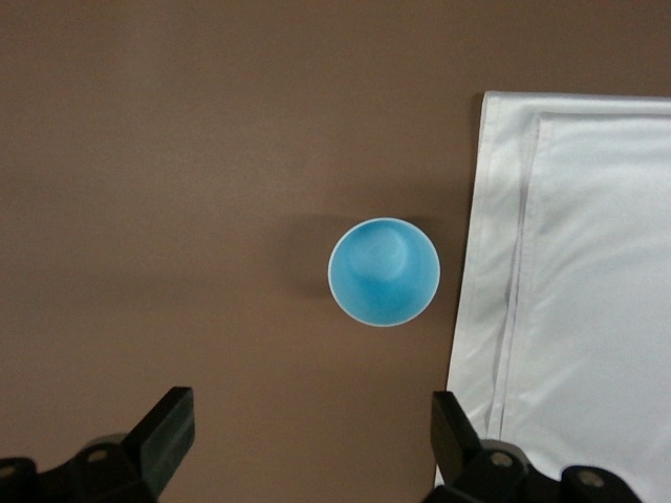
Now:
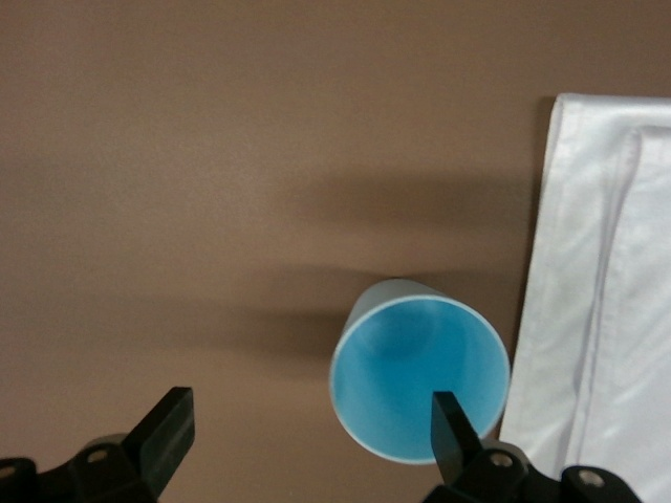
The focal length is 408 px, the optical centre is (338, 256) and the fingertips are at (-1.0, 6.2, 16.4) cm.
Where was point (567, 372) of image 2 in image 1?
[500, 289]
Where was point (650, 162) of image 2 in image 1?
[545, 137]
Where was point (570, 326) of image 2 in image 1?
[502, 256]
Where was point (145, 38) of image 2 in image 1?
[203, 60]
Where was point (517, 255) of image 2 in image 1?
[462, 205]
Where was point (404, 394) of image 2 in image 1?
[380, 297]
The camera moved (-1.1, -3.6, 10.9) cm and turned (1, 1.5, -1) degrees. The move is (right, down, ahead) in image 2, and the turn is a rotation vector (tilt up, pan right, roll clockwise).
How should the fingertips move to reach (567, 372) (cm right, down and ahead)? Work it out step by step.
Match in image 1: (500, 289)
Lens distortion: small
With the camera's turn undone = (500, 289) rotated by (-1, -1.5, 1) degrees = (487, 299)
Shift in x = 487 - 567 = -80 px
Pixels from centre = 487 - 338 = 149 px
Depth = (focal length * move right - pixels from centre * move ahead) / shift = (408 * (-1.1) - 149 * 10.9) / (-80) = (-448.8 - 1624.1) / (-80) = -2072.9 / (-80) = 25.9 cm
Right of the camera ≈ 14.7 cm
Down from the camera ≈ 7.5 cm
From the fingertips = (right, down, depth) - fingertips = (14.7, 7.5, 25.9) - (-1.0, 6.2, 16.4) = (15.7, 1.3, 9.5) cm
Would closing now pinch that exact spot? no
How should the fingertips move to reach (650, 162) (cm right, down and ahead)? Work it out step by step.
Match in image 1: (545, 137)
Lens distortion: small
With the camera's turn undone = (545, 137) rotated by (-1, -1.5, 1) degrees = (533, 150)
Shift in x = 533 - 650 = -117 px
Pixels from centre = 533 - 338 = 195 px
Depth = (focal length * move right - pixels from centre * move ahead) / shift = (408 * (-1.1) - 195 * 10.9) / (-117) = (-448.8 - 2125.5) / (-117) = -2574.3 / (-117) = 22.0 cm
Right of the camera ≈ 17.0 cm
Down from the camera ≈ -5.1 cm
From the fingertips = (right, down, depth) - fingertips = (17.0, -5.1, 22.0) - (-1.0, 6.2, 16.4) = (18.0, -11.3, 5.6) cm
Would closing now pinch that exact spot? no
